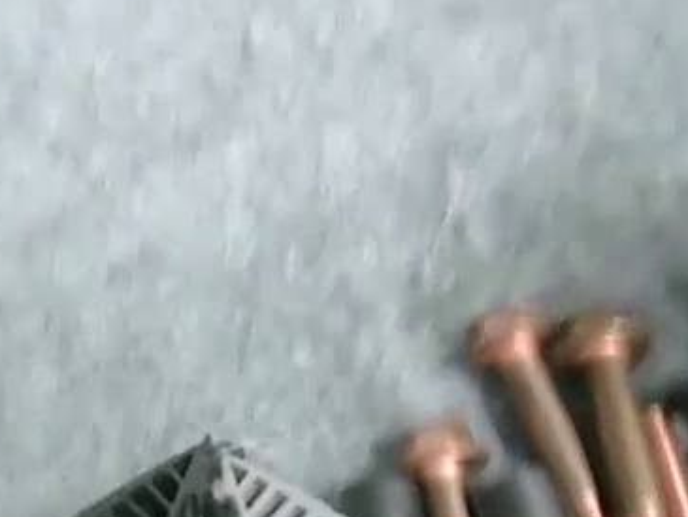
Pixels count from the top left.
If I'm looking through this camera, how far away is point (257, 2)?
27.7 cm
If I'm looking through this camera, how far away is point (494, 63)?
24.6 cm
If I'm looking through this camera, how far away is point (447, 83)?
24.4 cm
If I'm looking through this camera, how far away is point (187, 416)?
20.3 cm
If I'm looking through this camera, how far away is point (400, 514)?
17.3 cm
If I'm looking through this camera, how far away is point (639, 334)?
18.6 cm
